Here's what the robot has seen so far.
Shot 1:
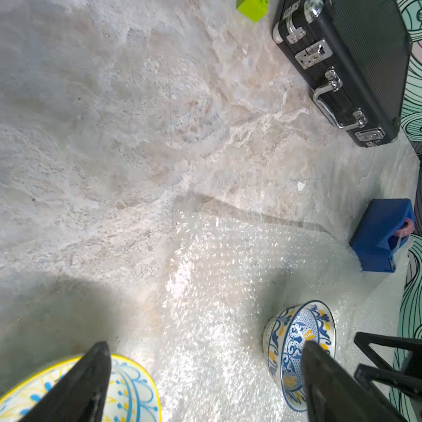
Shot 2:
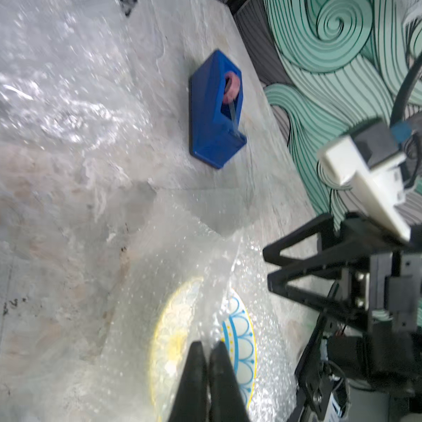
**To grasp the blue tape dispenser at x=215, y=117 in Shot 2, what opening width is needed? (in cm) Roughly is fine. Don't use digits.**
Eight centimetres.

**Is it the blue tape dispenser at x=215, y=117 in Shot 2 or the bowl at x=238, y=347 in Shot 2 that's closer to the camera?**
The bowl.

